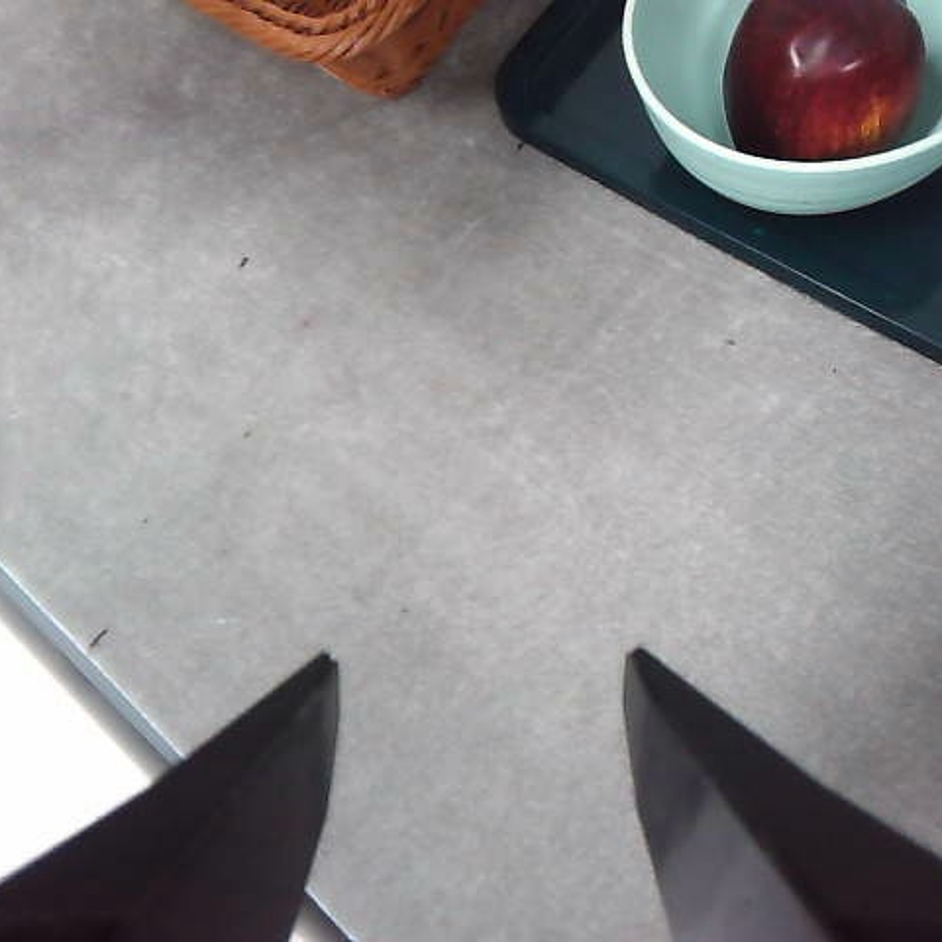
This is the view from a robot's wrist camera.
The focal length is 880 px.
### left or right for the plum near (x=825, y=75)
Right

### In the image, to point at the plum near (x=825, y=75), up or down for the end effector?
Up

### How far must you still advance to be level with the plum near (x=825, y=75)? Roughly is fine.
0.18 metres

